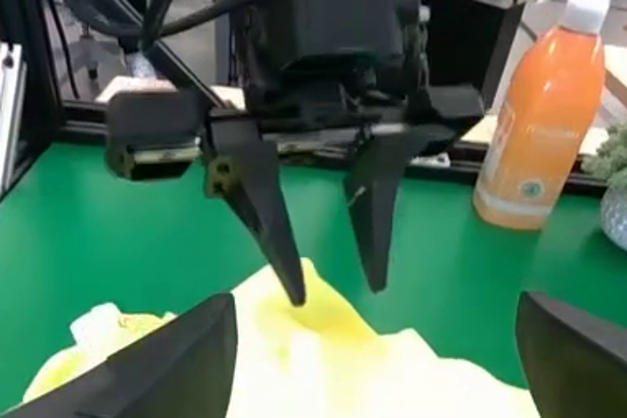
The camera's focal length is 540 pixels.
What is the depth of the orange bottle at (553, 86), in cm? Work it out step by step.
Real span ≈ 7.5 cm
Edges: (515, 74), (599, 101)
Span in pixels = √((599 − 515)² + (101 − 74)²) = 88 px
Depth = focal length × real span ÷ span in pixels = 540 × 7.5 ÷ 88 = 46.0 cm
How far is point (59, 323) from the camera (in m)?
0.391
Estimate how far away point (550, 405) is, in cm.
9.4
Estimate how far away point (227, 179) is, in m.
0.249
